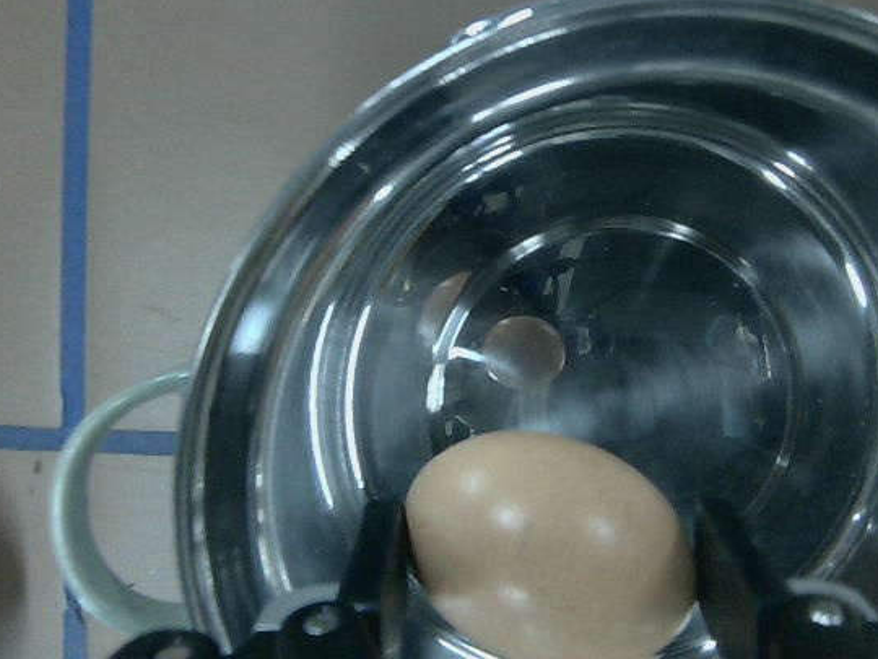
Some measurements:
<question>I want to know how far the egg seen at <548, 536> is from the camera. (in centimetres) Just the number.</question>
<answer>13.8</answer>
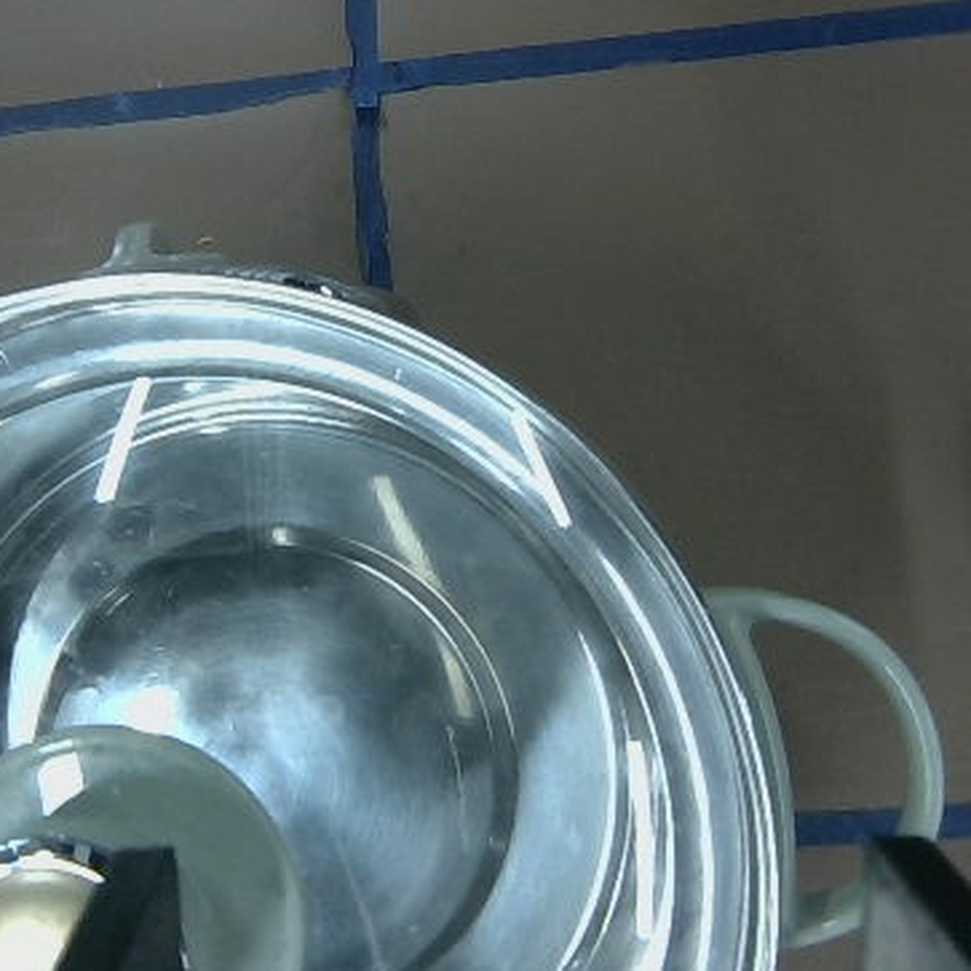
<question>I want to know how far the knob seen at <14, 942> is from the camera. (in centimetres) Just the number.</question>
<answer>19.0</answer>
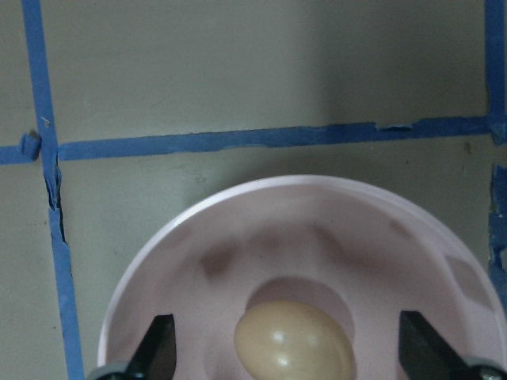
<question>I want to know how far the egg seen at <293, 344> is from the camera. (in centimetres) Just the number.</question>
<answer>16.4</answer>
